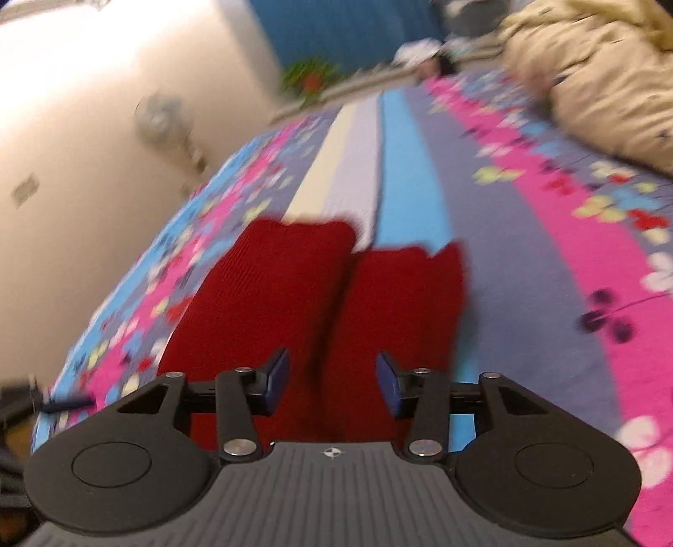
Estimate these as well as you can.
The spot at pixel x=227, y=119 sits 1973 mm from the camera.
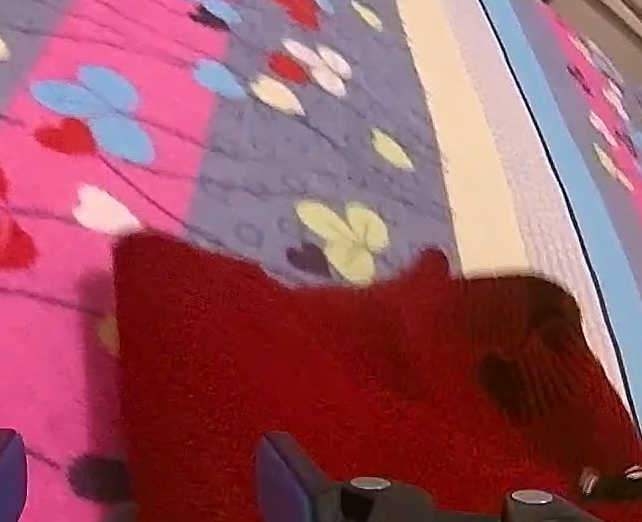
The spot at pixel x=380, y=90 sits 641 mm from the camera.
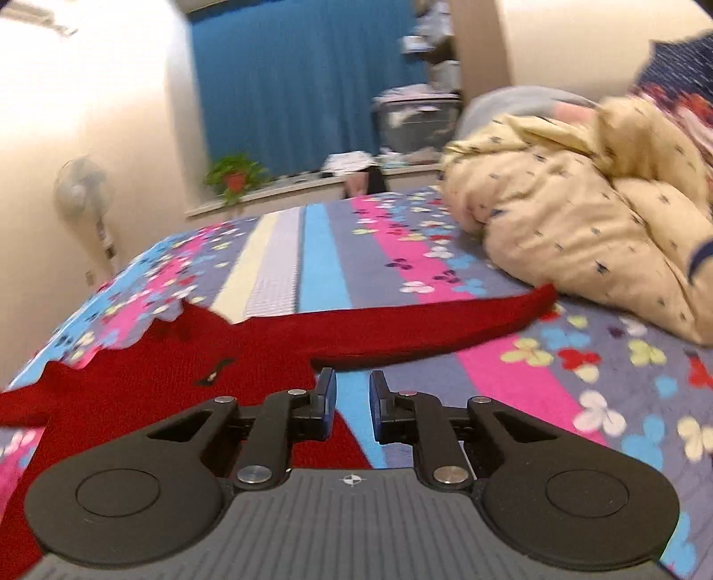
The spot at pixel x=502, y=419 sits 80 mm from the camera.
